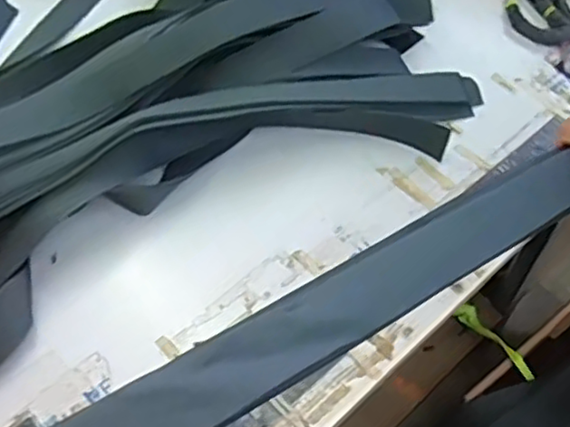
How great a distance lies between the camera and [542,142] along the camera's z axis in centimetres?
63.8

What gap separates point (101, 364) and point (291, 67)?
0.34 meters

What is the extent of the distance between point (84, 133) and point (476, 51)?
1.344ft

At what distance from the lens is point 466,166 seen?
24.73 inches

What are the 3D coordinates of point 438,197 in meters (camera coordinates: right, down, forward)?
(0.144, -0.014, 0.616)

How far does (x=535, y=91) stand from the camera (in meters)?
0.68

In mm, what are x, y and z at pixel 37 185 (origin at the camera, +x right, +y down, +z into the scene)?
(-202, -21, 584)

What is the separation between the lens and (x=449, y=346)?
1103 mm

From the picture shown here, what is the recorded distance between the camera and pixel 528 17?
723mm

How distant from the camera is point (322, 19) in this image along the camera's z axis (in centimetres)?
66.8

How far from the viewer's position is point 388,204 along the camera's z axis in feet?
2.03

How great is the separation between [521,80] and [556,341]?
1.835ft

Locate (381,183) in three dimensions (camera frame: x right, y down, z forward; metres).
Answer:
(0.093, -0.028, 0.633)

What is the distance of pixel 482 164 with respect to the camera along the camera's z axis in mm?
629

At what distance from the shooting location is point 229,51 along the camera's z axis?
66.7cm

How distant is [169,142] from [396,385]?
2.105ft
